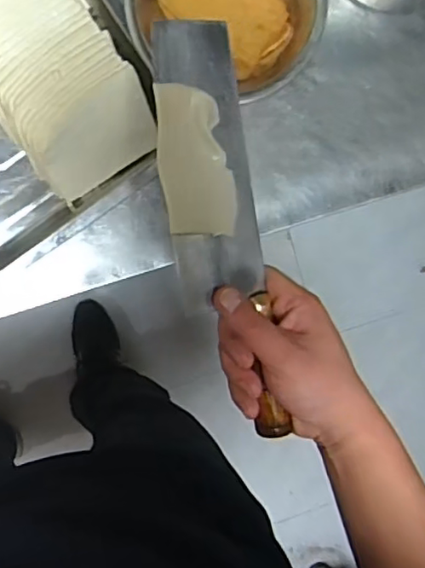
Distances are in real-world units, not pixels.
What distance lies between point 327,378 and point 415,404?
1.322 meters

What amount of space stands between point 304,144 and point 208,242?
8.68 inches

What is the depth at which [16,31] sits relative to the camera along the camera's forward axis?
1.591 ft

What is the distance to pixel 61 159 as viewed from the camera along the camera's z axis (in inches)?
19.83

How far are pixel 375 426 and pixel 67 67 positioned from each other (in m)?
0.363

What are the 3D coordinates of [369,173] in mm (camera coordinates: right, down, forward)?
(146, -107, 617)

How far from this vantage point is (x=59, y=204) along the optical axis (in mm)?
548

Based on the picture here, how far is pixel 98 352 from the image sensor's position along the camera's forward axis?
1.300m

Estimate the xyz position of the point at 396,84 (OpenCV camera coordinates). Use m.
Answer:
(0.174, -0.195, 0.630)

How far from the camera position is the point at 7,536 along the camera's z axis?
1.293ft

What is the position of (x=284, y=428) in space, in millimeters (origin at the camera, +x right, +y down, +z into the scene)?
(50, 109, 462)

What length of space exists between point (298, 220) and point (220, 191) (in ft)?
0.634

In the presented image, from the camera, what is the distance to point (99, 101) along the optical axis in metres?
0.491

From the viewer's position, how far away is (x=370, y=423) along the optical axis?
44.2 centimetres

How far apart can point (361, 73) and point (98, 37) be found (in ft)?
0.882

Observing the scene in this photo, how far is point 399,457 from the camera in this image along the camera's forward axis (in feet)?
1.451

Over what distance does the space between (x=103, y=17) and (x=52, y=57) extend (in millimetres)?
72

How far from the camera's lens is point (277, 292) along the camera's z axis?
455mm
